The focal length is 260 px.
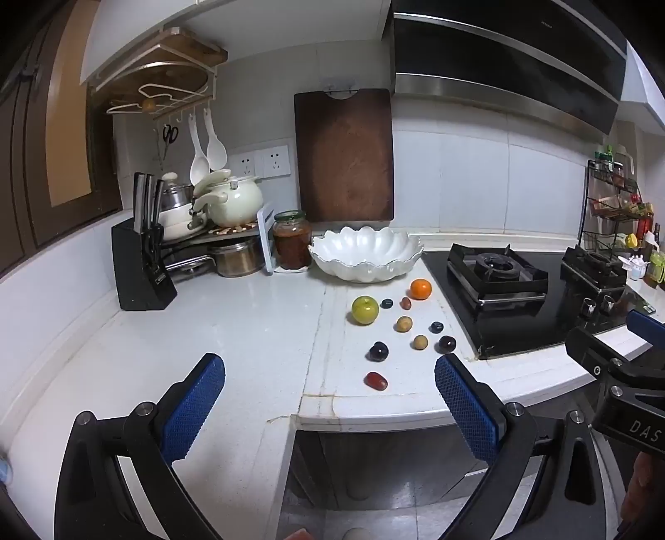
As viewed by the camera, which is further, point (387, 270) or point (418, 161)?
point (418, 161)

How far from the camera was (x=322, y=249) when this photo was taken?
2.234 ft

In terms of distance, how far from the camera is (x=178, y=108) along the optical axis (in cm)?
52.3

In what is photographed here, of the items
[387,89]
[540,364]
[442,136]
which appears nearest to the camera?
[540,364]

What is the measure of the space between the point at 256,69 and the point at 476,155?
723 mm

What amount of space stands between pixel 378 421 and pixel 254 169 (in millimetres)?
725

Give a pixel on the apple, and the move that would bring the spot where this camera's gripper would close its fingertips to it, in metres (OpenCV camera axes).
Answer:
(365, 310), offset (0.060, 0.012, 0.293)

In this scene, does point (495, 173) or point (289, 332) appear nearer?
point (289, 332)

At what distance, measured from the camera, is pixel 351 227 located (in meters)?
0.77

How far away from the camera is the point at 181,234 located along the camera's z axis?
1.966ft

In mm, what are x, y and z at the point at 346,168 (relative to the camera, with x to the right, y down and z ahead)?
(46, -315, 661)

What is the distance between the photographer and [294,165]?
689mm

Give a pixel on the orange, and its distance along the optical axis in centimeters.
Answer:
(421, 289), 48.7 centimeters

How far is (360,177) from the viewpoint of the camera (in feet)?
2.19

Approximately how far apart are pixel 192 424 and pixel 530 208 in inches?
39.74

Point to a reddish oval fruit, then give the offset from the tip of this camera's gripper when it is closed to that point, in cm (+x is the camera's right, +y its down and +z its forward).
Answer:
(376, 380), offset (6.2, 9.4, 18.2)

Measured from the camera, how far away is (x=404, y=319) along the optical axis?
16.16 inches

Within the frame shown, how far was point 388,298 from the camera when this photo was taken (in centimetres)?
52.0

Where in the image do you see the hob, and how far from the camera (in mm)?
(520, 299), 435 mm

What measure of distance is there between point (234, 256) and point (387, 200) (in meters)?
0.45

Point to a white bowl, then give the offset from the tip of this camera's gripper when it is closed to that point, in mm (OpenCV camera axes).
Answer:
(366, 256), offset (103, -107, 579)

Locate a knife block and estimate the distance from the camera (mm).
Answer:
(141,270), 481 mm

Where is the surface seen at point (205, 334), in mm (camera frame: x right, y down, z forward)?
(-240, 102, 446)
